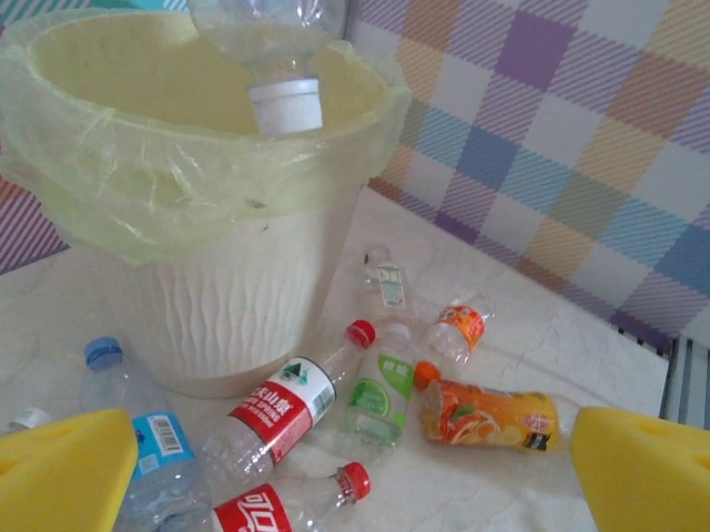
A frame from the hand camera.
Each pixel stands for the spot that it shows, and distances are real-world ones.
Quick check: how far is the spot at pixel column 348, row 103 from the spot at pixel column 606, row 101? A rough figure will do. Somewhere around 42 cm.
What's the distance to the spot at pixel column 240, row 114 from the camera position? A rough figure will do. That's 48 cm.
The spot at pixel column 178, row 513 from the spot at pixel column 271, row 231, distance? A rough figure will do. 22 cm
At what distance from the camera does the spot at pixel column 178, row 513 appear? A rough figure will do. I'd say 32 cm.
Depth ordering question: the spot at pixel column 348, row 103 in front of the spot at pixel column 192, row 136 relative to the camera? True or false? false
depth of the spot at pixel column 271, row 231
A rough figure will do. It's roughly 30 cm from the lens.
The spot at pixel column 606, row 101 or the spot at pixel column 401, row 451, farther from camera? Farther: the spot at pixel column 606, row 101
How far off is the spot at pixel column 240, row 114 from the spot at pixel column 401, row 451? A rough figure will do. I get 40 cm.
